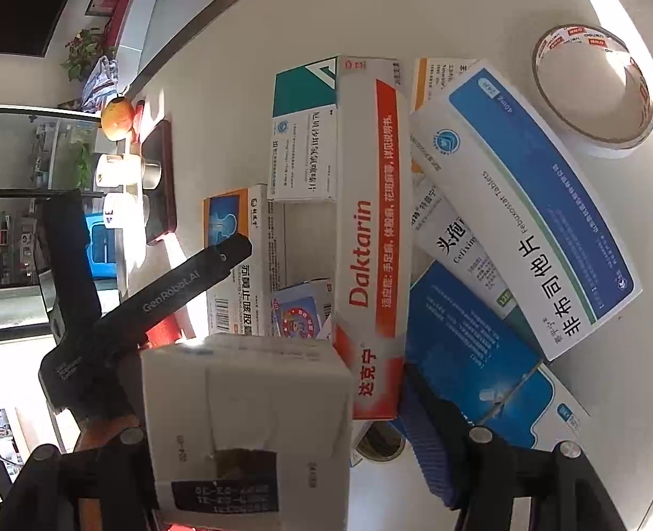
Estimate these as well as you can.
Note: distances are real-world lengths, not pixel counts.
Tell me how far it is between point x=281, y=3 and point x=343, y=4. 0.080 m.
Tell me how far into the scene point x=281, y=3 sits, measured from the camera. 0.254 m.
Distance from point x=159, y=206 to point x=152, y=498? 0.389 m.
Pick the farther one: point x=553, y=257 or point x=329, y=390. Point x=553, y=257.
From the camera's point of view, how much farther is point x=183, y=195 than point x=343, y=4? 0.145 m.
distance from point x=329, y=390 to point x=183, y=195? 0.362 m.
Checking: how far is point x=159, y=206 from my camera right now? 0.379 m.
